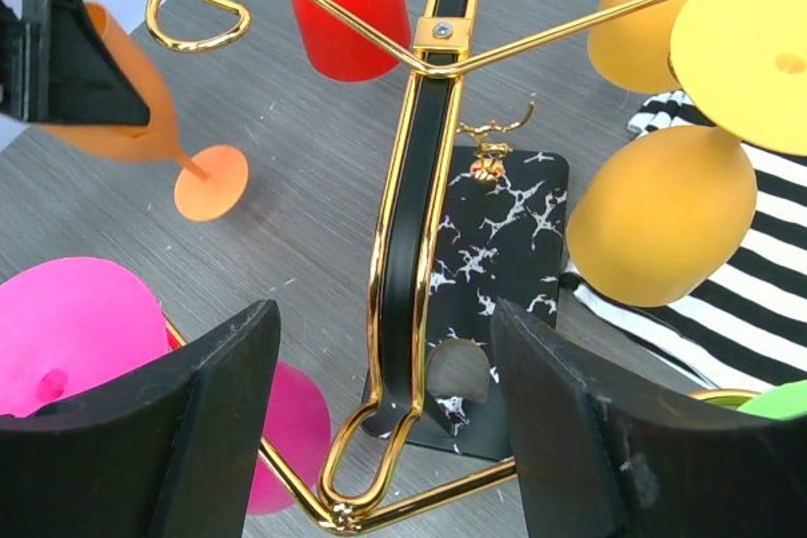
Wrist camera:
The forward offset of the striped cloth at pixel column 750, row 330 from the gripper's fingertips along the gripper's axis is 12 cm.
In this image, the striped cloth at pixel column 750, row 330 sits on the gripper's right.
